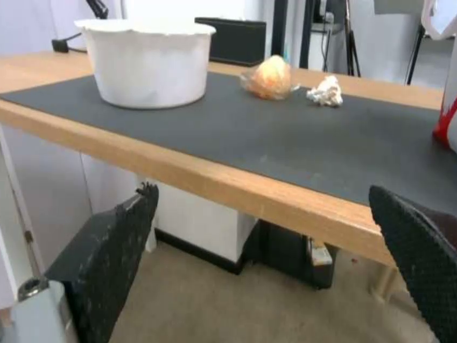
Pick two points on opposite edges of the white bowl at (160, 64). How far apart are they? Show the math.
Real span ~ 18.4 cm
Endpoints: (91, 62), (207, 66)
Span in the image = sqrt((207 - 91)**2 + (66 - 62)**2) = 116 px
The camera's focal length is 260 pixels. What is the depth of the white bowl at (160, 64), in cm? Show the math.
Depth = focal length * real span / span in the image = 260 * 18.4 / 116 = 41.2 cm
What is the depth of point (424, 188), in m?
0.29
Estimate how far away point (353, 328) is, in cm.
114.4
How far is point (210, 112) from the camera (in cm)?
44.4
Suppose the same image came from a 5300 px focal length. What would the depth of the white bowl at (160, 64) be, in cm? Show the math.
Depth = focal length * real span / span in the image = 5300 * 18.4 / 116 = 840.7 cm
